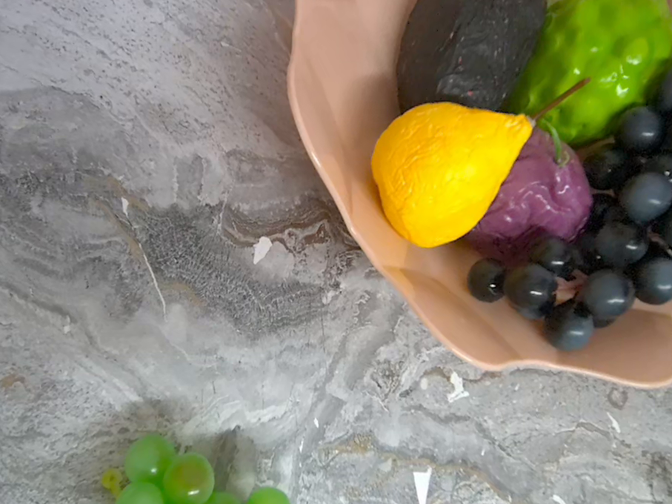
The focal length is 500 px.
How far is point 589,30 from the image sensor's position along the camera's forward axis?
0.755 feet

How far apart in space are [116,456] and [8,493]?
0.04 m

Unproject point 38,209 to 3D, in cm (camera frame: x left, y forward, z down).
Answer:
(12.4, 20.0, -1.6)

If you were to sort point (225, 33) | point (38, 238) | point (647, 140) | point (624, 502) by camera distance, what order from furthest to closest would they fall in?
point (624, 502) > point (225, 33) > point (647, 140) > point (38, 238)

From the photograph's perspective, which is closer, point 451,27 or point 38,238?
point 38,238

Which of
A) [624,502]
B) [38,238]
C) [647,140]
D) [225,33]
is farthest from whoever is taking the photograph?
[624,502]

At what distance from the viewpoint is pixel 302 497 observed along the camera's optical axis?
0.22 m

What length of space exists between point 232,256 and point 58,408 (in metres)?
0.09

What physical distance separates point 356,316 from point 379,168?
7.1 cm

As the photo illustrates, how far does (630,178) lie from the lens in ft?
0.74

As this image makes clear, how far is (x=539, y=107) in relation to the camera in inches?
9.55

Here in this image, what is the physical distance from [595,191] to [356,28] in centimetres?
12.9

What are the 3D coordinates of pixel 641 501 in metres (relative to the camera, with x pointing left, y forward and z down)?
(-0.170, 0.283, 0.132)

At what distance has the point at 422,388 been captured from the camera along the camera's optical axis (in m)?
0.25

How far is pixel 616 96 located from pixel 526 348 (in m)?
0.11

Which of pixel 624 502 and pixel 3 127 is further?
pixel 624 502

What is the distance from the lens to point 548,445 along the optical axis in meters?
0.27

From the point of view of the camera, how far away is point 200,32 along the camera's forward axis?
0.24 m

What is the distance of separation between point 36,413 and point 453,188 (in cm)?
18.1

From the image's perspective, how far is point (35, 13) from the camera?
0.707 ft

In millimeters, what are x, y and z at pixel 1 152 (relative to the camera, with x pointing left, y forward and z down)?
(138, 199, -38)

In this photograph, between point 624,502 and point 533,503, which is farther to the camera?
point 624,502

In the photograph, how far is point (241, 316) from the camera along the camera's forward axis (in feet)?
0.73
